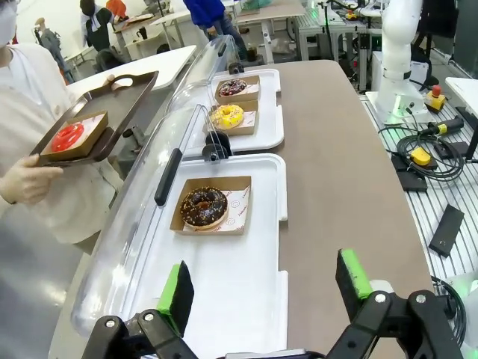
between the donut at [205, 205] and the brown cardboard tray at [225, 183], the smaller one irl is the donut.
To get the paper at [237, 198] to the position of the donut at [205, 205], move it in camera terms 6 centimeters left, 1 centimeter down and 3 centimeters back.
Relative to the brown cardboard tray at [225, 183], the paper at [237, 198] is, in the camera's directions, 3 centimeters right, 3 centimeters down and 2 centimeters back.
